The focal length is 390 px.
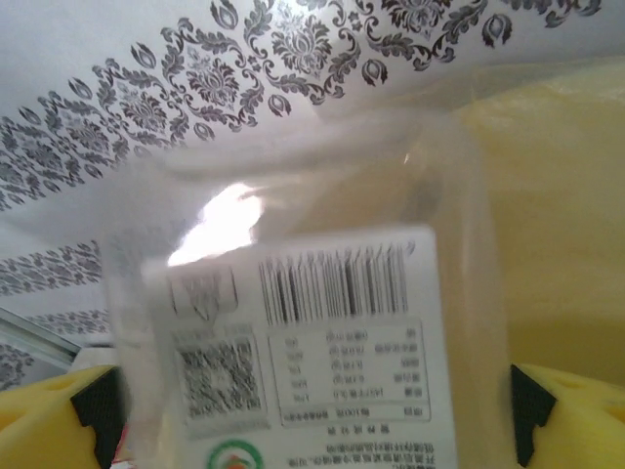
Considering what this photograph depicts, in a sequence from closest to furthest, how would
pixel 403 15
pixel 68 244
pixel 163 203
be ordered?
pixel 403 15
pixel 163 203
pixel 68 244

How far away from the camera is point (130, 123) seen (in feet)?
0.860

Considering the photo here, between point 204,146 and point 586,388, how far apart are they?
0.248 m

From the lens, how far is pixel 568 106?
191mm

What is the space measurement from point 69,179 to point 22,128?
0.051 metres

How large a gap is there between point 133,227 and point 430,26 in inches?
11.98

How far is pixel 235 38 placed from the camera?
7.92 inches

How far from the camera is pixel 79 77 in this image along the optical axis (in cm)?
23.9

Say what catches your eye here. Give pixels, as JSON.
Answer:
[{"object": "yellow bag", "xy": [562, 225]}, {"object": "white barcode label", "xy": [322, 332]}]

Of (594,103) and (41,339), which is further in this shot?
(41,339)

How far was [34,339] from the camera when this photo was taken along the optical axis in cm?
67.7

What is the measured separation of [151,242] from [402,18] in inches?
11.60

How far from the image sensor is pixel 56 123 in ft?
0.901

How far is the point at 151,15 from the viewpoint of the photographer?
199mm

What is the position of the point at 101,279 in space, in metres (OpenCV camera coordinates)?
(-0.264, 0.051, 0.475)

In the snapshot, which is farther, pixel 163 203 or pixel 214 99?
pixel 163 203

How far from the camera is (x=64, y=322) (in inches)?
24.99

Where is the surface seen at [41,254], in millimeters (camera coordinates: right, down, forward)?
(-321, 19, 450)
